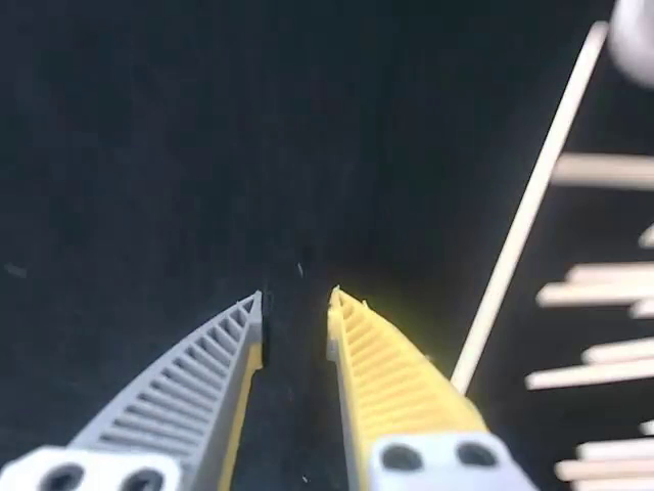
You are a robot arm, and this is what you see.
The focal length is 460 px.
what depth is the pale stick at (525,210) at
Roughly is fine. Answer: 158 mm.
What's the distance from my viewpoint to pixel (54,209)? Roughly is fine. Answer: It's roughly 164 mm from the lens.
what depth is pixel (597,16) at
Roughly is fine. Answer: Approximately 161 mm.
